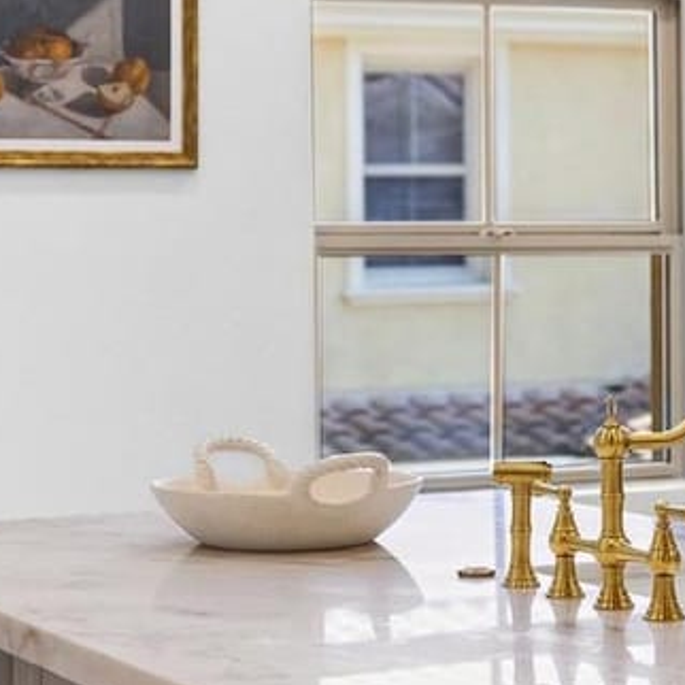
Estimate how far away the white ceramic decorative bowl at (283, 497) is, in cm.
326.4
